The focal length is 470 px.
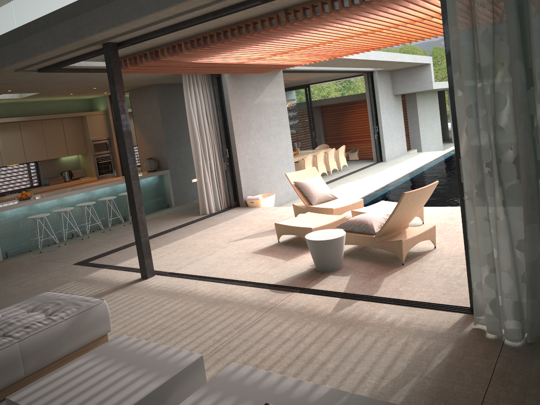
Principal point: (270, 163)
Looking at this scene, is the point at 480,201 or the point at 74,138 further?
the point at 74,138

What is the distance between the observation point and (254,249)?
664cm

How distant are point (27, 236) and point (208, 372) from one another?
21.2 feet

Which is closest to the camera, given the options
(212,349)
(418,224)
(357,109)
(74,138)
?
(212,349)

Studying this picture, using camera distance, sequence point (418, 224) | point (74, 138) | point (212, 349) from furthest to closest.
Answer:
point (74, 138) > point (418, 224) > point (212, 349)

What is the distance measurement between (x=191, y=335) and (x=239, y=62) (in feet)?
15.5

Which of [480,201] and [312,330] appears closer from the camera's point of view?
[480,201]

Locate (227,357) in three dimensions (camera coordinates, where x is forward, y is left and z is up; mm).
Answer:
(3618, 334, -1509)

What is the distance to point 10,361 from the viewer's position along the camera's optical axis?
135 inches

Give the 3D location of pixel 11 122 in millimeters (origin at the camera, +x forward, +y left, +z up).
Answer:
(10398, 5760, 922)

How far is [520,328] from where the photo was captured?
128 inches

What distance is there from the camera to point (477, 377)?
294 centimetres

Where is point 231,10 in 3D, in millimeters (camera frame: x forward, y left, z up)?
(4658, 382, 1530)

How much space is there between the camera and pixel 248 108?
10315 mm

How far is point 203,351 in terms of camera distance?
3771 mm

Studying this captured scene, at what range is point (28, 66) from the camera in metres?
6.41

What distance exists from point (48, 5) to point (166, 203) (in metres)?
5.72

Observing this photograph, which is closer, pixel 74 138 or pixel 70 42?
pixel 70 42

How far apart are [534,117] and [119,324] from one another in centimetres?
402

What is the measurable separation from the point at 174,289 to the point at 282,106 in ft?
22.5

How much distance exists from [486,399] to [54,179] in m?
10.9

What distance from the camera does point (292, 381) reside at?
2.74 m

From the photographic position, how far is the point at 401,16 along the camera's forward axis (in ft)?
17.9
